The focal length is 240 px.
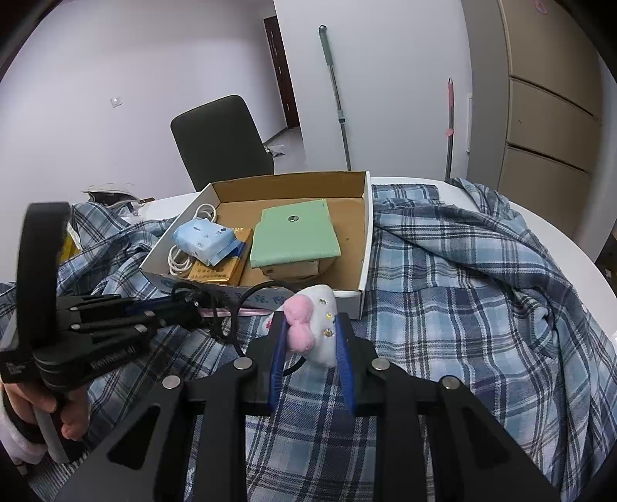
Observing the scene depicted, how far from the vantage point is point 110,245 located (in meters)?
0.26

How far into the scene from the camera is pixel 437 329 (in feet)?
0.53

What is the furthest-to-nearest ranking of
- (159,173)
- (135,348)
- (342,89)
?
(159,173), (342,89), (135,348)

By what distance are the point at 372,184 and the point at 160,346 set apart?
35.5 centimetres

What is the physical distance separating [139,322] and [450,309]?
245mm

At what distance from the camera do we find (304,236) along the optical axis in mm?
197

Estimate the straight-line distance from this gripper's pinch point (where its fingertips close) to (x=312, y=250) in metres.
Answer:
0.07

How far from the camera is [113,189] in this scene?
433 mm

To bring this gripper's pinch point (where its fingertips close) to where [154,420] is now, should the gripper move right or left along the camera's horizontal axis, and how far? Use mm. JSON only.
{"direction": "left", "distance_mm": 47}

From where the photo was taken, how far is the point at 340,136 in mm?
1186

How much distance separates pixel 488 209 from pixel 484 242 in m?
0.12

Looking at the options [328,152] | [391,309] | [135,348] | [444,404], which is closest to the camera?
[444,404]

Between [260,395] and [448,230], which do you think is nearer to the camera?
[260,395]

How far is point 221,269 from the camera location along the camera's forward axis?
22.6 centimetres

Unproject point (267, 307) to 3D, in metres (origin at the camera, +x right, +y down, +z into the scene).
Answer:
(-0.035, 0.042, 0.200)

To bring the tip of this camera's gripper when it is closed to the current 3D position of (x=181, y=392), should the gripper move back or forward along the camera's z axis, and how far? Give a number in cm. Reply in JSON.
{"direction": "back", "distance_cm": 7.0}

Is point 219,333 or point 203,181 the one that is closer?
point 219,333

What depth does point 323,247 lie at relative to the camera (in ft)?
0.60

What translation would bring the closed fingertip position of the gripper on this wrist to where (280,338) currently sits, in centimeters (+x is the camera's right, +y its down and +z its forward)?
(-1.3, -0.2, -3.1)

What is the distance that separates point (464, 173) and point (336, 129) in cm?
78.0

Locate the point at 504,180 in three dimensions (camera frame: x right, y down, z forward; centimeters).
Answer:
(73.6, -28.8, 62.1)

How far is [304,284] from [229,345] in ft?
0.29

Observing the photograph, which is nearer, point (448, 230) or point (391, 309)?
point (391, 309)

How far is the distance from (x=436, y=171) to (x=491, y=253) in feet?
4.01

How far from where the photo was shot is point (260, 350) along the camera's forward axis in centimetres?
8.8

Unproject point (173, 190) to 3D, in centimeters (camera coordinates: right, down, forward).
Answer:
(-120.5, -60.3, 182.7)

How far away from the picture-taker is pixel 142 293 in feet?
0.83
